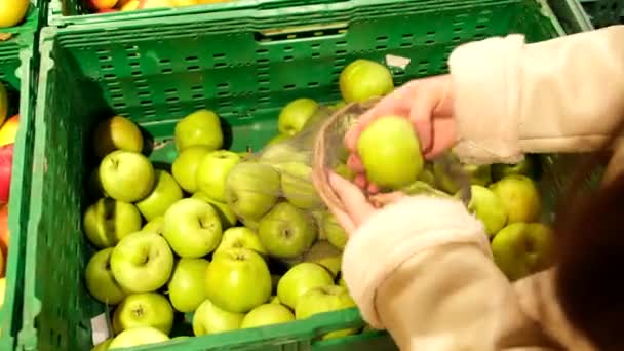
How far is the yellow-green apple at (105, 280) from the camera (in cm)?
108.7
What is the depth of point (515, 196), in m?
1.129
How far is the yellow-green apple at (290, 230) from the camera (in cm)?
107.2
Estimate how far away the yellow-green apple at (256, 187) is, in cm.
109.4
